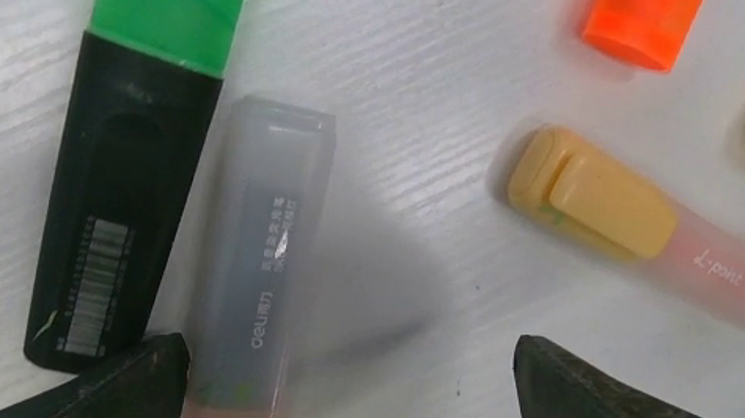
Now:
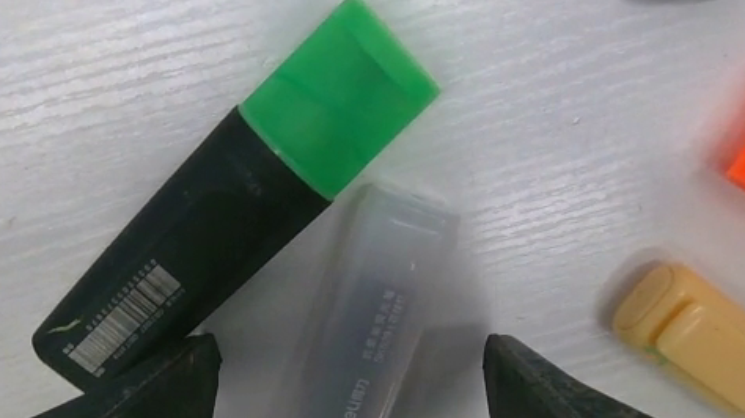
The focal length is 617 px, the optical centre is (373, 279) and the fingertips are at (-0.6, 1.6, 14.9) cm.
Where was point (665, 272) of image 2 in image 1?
[546, 136]
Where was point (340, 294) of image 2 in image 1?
[230, 211]
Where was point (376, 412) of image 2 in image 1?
[284, 321]
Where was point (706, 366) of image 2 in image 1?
[596, 214]
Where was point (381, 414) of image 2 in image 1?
[290, 325]
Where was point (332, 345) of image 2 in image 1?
[231, 262]
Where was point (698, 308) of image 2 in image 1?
[580, 161]
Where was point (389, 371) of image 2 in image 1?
[290, 277]
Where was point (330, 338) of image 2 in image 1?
[228, 256]
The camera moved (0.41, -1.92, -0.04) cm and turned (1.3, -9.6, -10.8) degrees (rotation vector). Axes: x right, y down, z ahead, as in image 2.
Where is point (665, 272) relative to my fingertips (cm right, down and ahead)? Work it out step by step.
Match in image 1: (546, 136)
Lens distortion: small
With the camera's turn undone = (546, 136) rotated by (-1.3, 9.6, 10.8) degrees = (687, 189)
Parallax in y = 189 - 272 = -83 px
Pixels from centre = 189 - 279 = -90 px
Depth = (focal length × move down - pixels from centre × move ahead) / parallax = (617 × (-1.92) - (-90) × (-0.04)) / (-83) = (-1184.64 - 3.6) / (-83) = -1188.24 / (-83) = 14.3 cm
Right of the camera = (x - centre x) × depth / focal length = (665 - 373) × 14.3 / 617 = 6.8 cm
Down from the camera = (y - centre y) × depth / focal length = (272 - 279) × 14.3 / 617 = -0.2 cm
Offset = (right, down, depth) - fingertips = (6.8, -0.2, 14.3) - (-0.6, 1.6, 14.9) = (7.4, -1.8, -0.6) cm
If I closed now, would that point be between the fingertips? no
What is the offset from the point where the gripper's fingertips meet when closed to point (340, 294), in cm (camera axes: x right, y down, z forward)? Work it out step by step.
Match in image 1: (230, 211)
Lens distortion: small
With the camera's turn undone = (230, 211) rotated by (-1.3, 9.6, 10.8) degrees = (349, 211)
Parallax in y = 211 - 294 = -83 px
Pixels from centre = 211 - 279 = -68 px
Depth = (focal length × move down - pixels from centre × move ahead) / parallax = (617 × (-1.92) - (-68) × (-0.04)) / (-83) = (-1184.64 - 2.72) / (-83) = -1187.36 / (-83) = 14.3 cm
Right of the camera = (x - centre x) × depth / focal length = (340 - 373) × 14.3 / 617 = -0.8 cm
Down from the camera = (y - centre y) × depth / focal length = (294 - 279) × 14.3 / 617 = 0.3 cm
Offset = (right, down, depth) - fingertips = (-0.8, 0.3, 14.3) - (-0.6, 1.6, 14.9) = (-0.2, -1.3, -0.6) cm
If I closed now, would that point be between the fingertips? maybe
